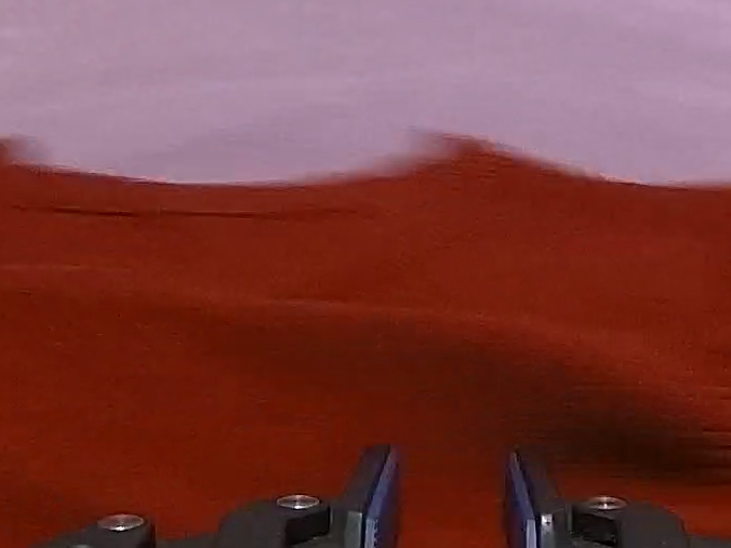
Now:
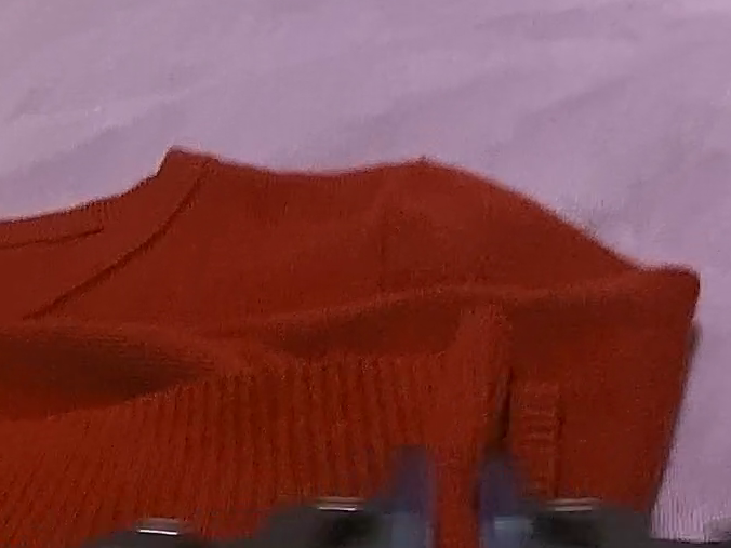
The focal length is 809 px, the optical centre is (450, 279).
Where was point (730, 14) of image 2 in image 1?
out of view
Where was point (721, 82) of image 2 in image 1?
out of view
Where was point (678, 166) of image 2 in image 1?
out of view
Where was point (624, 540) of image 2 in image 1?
on the gripper
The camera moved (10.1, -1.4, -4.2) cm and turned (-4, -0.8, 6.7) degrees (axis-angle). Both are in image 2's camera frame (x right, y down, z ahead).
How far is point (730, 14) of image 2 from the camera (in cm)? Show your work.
In image 1: out of view, so can't triangulate
Estimated depth ≈ 38.0 cm
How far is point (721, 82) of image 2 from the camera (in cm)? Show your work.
In image 1: out of view, so can't triangulate
Estimated depth ≈ 32.6 cm
